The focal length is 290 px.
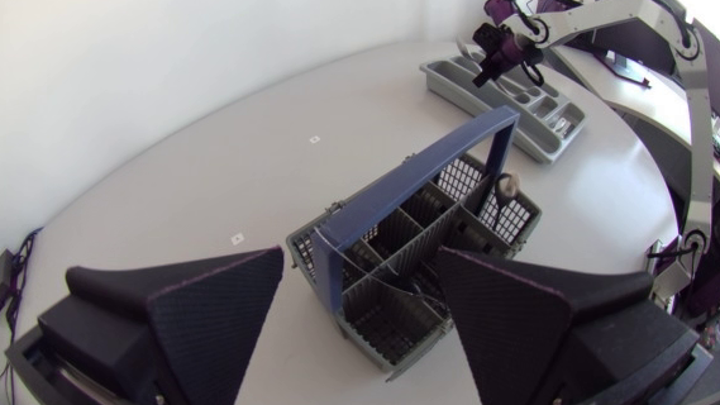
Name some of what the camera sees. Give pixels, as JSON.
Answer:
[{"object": "grey basket", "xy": [408, 271]}]

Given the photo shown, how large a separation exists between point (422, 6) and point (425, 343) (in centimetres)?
99.6

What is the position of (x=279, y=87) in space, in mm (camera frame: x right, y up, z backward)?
(-202, 282, -653)

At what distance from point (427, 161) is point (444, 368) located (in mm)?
246

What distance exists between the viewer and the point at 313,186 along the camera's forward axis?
1.471 feet

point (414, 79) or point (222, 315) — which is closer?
point (222, 315)

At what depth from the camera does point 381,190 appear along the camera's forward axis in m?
0.159

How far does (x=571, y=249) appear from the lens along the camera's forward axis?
351 millimetres

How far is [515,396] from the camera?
0.052 meters

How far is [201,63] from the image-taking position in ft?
1.702

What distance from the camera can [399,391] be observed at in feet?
0.862

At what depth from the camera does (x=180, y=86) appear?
0.517m

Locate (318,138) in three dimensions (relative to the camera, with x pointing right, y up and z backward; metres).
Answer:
(-0.078, 0.119, -0.521)

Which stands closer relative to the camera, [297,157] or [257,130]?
[297,157]

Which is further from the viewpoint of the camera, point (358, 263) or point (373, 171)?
point (373, 171)

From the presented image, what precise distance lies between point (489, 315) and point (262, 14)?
2.318 feet

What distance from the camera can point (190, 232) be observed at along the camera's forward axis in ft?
1.301

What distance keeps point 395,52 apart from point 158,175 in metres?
0.712
